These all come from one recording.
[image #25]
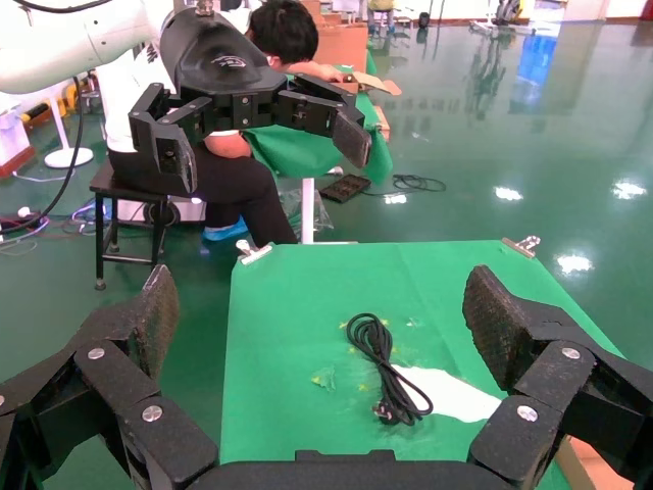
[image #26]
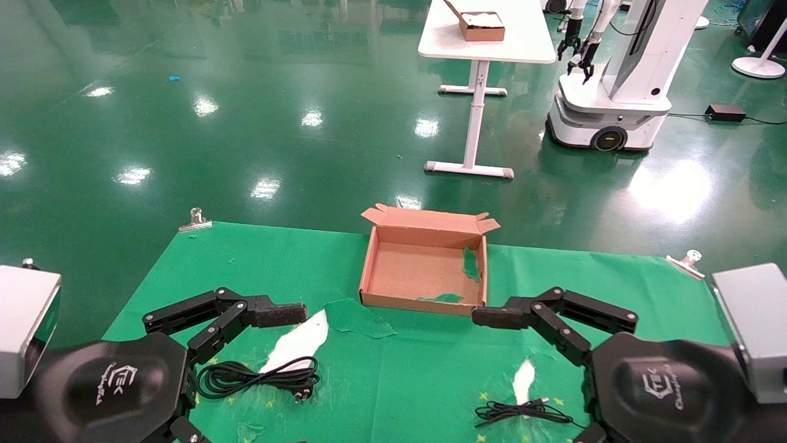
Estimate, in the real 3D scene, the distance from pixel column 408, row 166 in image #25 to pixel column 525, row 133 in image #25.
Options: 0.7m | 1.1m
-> 1.1m
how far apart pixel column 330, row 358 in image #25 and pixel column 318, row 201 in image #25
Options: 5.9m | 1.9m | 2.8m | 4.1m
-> 1.9m
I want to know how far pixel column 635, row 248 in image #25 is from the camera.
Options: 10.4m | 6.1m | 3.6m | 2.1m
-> 2.1m
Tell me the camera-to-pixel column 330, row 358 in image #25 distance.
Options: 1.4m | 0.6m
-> 0.6m
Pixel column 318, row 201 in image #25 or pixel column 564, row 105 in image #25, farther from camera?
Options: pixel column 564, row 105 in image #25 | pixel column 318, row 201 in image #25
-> pixel column 564, row 105 in image #25
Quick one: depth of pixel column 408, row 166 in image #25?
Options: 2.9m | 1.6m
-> 2.9m
